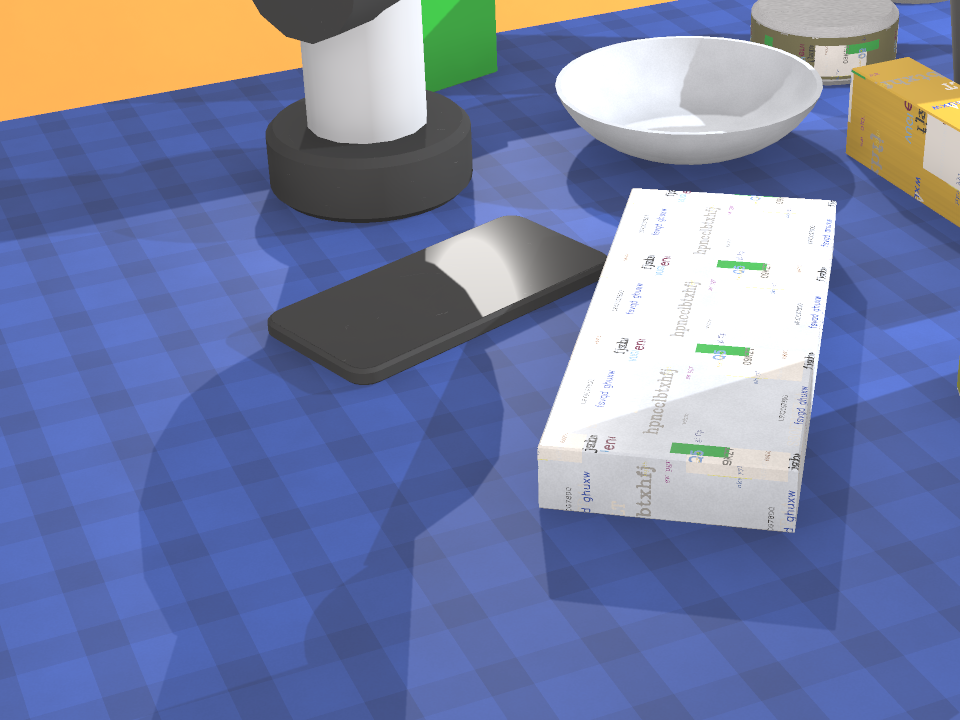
Measured from the camera, the bowl at (688, 97) is 1045 millimetres away.
The Euclidean distance from the box at (695, 364) to the bowl at (688, 97) measures 336 millimetres.
In this photo, of the phone at (436, 298) and the can at (829, 33), the one closer to the camera is the phone.
